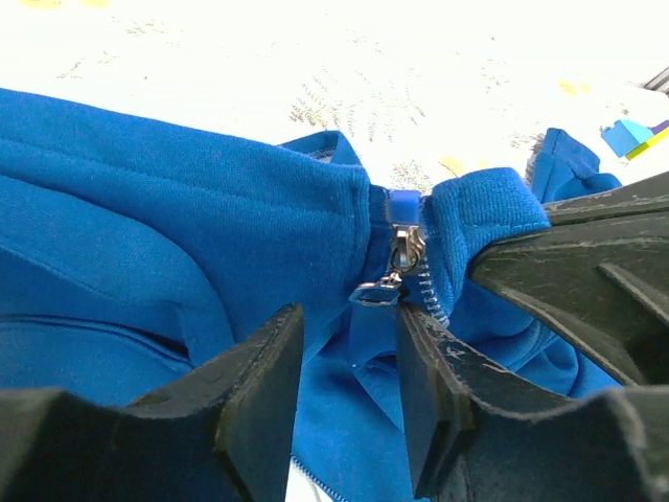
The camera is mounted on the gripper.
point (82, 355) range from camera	24cm
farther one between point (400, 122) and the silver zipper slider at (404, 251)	Point (400, 122)
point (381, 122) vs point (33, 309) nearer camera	Point (33, 309)
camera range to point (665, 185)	12cm
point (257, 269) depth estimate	15cm
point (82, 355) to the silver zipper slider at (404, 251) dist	20cm
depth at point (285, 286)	15cm
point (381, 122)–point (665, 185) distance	35cm
